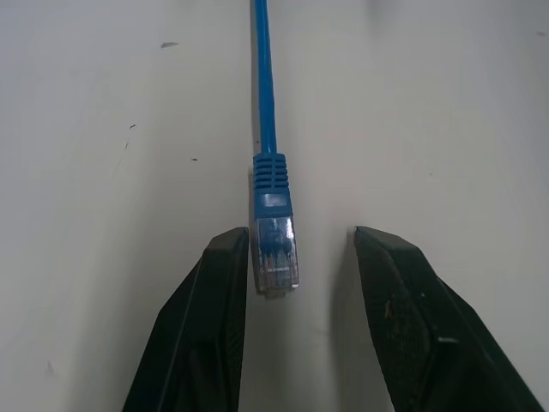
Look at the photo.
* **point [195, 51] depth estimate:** 13.1 cm
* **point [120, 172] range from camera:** 11.4 cm
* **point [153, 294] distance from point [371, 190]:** 7.4 cm
